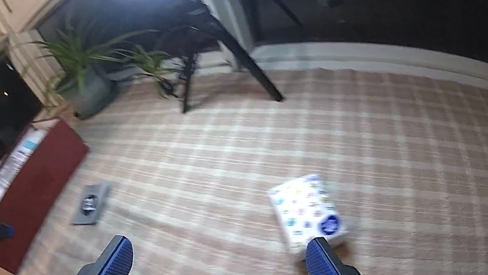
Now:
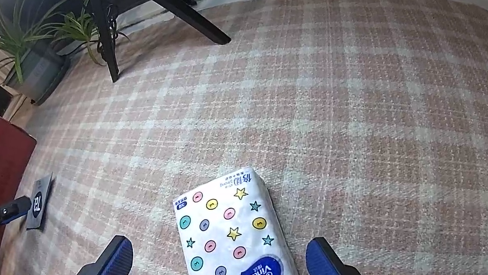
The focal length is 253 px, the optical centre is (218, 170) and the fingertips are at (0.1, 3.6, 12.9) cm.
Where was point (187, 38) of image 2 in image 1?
[248, 91]
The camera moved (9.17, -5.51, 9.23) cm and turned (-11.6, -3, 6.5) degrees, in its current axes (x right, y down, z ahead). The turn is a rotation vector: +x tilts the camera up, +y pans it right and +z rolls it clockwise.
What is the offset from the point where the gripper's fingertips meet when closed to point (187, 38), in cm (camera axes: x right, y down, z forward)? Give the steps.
Match in image 1: (248, 91)
Lens distortion: too large to triangulate
Depth by eye ≈ 28.6 cm
Right of the camera ≈ -3.9 cm
Down from the camera ≈ -16.7 cm
Offset = (right, down, depth) - fingertips = (-3.9, -16.7, 28.6) - (0.1, 3.6, 12.9) = (-4.0, -20.3, 15.7) cm
Between the fingers? no
